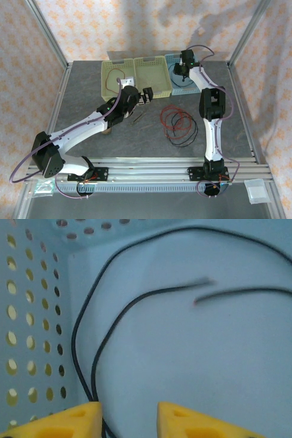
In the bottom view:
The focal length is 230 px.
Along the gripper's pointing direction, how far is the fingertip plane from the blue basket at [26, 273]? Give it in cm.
Still 7.5 centimetres.
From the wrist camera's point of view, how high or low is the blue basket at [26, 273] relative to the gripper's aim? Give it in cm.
Estimate: 3.8 centimetres up.
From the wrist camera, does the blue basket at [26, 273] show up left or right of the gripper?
From what I can see, left.
